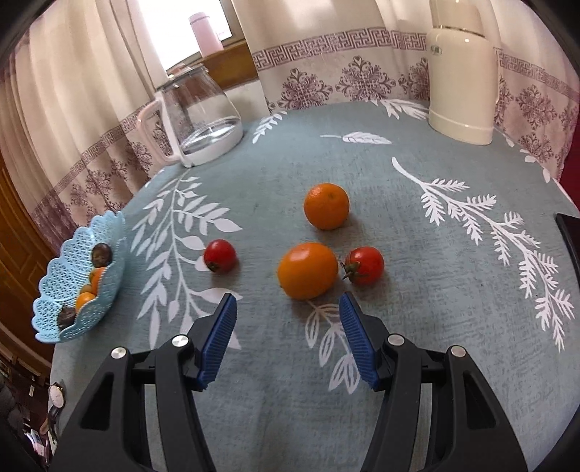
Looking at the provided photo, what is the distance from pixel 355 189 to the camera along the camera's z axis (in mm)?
218

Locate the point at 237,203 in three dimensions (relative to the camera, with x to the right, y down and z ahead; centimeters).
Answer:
(-5.9, -4.2, 25.8)

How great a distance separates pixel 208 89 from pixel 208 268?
0.357m

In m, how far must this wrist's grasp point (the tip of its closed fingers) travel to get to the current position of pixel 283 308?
0.030

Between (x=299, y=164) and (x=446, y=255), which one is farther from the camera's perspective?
(x=299, y=164)

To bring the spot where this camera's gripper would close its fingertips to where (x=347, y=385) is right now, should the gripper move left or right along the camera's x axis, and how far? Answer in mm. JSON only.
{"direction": "right", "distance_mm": 34}

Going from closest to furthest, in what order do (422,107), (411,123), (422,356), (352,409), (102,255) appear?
1. (422,356)
2. (352,409)
3. (102,255)
4. (411,123)
5. (422,107)

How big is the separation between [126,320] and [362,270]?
0.767 ft

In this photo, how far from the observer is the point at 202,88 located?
33.0 cm

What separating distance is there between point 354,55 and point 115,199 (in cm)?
91.3

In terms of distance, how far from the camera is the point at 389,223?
0.178m

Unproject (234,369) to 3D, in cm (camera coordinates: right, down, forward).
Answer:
(-3.6, 8.9, 13.1)

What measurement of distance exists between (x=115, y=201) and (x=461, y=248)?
97.7 centimetres

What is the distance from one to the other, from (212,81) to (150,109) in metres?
0.130

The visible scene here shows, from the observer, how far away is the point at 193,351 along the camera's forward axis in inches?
2.79

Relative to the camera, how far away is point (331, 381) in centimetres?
11.2

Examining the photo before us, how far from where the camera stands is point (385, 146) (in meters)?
0.260

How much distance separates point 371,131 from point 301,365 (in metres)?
0.324

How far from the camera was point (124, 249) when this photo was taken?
7.83 inches

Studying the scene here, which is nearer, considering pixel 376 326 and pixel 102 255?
pixel 376 326

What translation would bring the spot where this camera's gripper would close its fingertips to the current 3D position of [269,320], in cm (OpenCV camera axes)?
(-1.4, 2.1, 2.3)

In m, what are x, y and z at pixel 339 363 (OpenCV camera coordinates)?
(0.031, 0.075, 0.118)

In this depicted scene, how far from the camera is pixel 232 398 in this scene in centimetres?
11.5

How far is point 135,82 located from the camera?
407 mm

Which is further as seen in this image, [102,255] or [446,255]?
[102,255]

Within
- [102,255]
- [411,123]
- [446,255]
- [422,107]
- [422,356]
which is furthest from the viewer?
[422,107]

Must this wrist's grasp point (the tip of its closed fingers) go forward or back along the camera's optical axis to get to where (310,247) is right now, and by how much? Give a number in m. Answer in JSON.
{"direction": "forward", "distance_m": 0.019}
